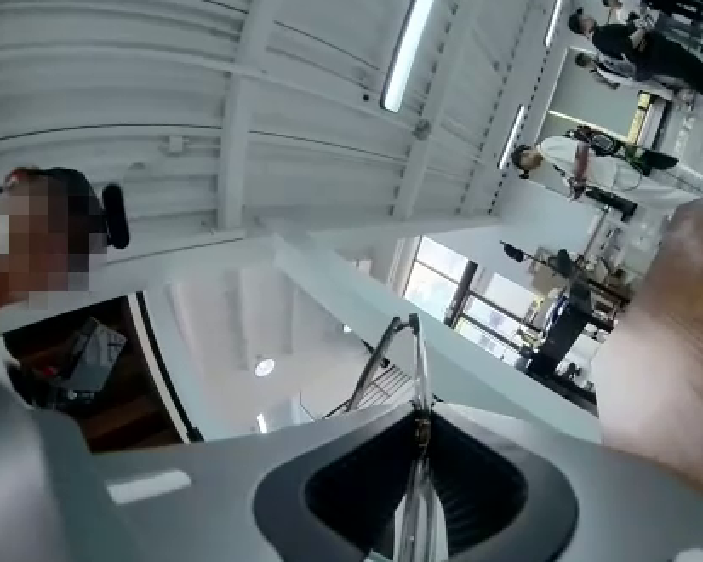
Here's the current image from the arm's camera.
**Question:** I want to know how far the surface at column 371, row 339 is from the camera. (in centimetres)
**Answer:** About 132.5 centimetres.

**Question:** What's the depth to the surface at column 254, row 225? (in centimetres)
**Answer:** About 191.9 centimetres.

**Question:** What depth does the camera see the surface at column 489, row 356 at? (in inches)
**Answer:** About 40.0 inches.

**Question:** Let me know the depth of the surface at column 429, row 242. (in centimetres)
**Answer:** About 635.6 centimetres.

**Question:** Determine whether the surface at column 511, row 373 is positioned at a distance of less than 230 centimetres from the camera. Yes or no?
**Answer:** Yes.

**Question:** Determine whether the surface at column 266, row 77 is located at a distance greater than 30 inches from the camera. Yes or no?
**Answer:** Yes.

